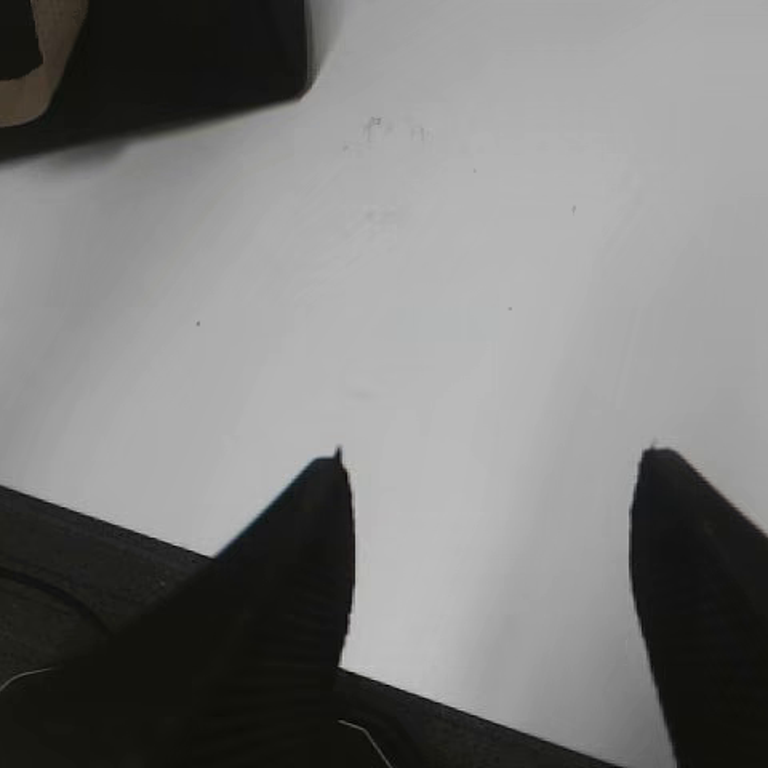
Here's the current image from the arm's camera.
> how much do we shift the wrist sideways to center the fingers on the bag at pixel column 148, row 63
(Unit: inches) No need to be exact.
left 6 inches
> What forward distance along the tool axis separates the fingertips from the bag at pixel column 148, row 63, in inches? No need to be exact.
about 13 inches
